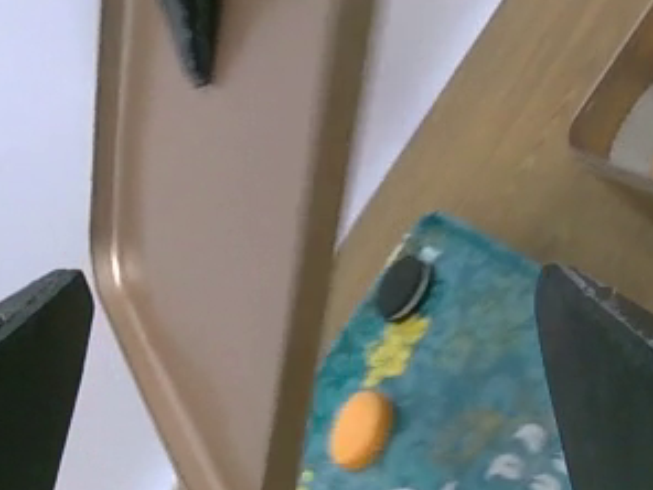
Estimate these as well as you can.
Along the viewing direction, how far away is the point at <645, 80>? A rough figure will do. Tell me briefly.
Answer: Maybe 17 inches.
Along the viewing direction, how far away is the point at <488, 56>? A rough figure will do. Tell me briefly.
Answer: Maybe 26 inches.
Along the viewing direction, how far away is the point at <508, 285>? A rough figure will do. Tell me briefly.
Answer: Maybe 19 inches.
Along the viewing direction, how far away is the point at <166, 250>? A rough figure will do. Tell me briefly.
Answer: Maybe 12 inches.
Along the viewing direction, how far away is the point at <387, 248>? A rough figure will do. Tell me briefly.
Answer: Maybe 25 inches.
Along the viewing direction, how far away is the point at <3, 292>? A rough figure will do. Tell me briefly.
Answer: Maybe 26 inches.
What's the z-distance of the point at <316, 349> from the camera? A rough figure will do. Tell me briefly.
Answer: Maybe 8 inches.
